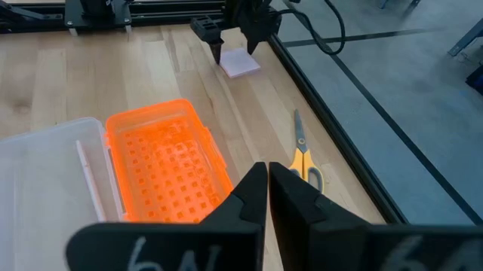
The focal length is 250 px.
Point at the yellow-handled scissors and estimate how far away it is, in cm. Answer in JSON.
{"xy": [303, 168], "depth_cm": 40.9}
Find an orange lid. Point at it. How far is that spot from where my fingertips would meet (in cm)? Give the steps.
Where the fingertips would meet: pixel (264, 177), depth ≈ 10.9 cm
Orange lid: pixel (173, 180), depth ≈ 35.9 cm
Ahead = object depth − fingertip depth = 35.9 − 10.9 = 25.0 cm
Right of the fingertips ≈ -10.9 cm
Down from the fingertips ≈ 4.7 cm
Total distance = √(ahead² + right² + down²) = √(25.0² + (-10.9)² + 4.7²) = 27.7 cm
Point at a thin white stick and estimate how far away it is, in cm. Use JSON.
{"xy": [86, 166], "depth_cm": 34.2}
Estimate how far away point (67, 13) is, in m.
0.507
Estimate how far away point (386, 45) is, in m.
2.609
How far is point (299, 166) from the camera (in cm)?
40.8
